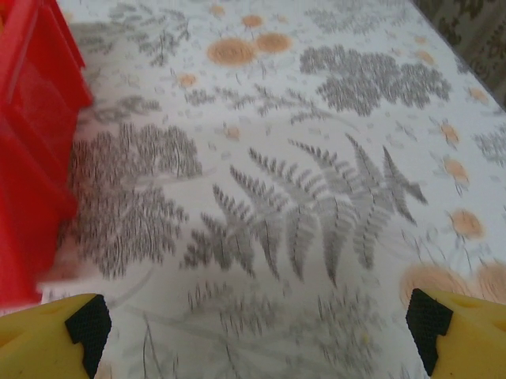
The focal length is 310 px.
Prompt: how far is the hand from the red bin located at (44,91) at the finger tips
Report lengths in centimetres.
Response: approx 15.8 centimetres

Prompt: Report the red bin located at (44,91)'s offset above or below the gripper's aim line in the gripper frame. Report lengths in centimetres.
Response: up: 5.0 centimetres

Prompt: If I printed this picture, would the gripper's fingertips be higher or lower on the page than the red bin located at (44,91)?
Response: lower

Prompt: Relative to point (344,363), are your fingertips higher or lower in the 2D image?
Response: higher

